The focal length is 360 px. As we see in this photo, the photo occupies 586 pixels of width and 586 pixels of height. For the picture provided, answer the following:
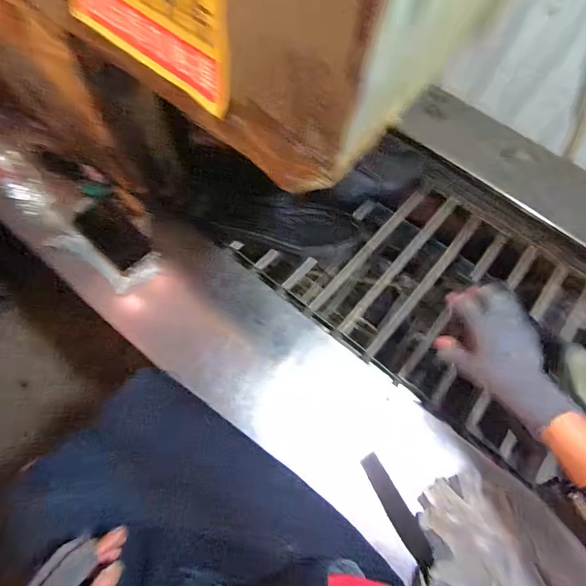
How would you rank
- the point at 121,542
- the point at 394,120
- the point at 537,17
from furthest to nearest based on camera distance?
the point at 537,17, the point at 121,542, the point at 394,120

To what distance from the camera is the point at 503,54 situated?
2.574 feet

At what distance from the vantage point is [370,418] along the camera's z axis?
0.581m

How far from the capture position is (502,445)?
1.981 feet

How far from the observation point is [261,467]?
0.499 meters

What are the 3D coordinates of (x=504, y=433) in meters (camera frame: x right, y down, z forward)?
(0.354, 0.235, 0.604)

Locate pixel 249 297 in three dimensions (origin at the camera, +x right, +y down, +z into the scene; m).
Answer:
(-0.076, 0.008, 0.640)

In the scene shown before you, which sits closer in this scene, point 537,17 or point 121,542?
point 121,542

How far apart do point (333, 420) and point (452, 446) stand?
0.180 meters

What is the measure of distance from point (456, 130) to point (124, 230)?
748 millimetres

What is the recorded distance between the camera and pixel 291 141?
296 millimetres

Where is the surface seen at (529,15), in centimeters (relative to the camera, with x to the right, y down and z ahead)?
(46.8, -54.8, 71.2)

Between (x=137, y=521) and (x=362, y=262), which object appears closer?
(x=137, y=521)

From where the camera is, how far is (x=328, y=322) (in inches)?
25.69

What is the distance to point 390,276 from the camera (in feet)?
2.302

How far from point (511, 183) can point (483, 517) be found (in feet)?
2.285

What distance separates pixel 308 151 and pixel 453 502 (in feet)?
1.647

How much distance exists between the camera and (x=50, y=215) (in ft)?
2.303

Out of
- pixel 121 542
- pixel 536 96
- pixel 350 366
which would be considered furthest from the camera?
pixel 536 96

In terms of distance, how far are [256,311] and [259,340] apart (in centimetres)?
5.2

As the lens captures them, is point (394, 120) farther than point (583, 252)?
No

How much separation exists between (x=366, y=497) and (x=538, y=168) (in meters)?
0.766

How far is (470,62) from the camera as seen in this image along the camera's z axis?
833 mm
